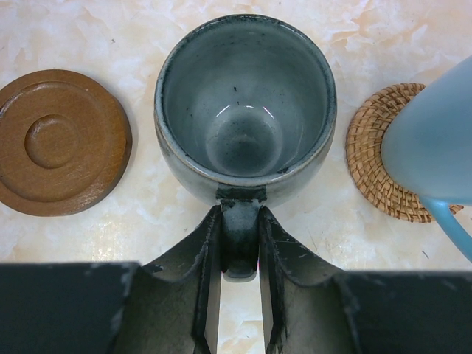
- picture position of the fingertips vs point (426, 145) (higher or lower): Lower.
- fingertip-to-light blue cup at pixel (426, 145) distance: 104 millimeters.
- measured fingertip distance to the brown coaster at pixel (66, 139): 152 millimeters.
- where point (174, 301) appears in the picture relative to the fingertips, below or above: Below.
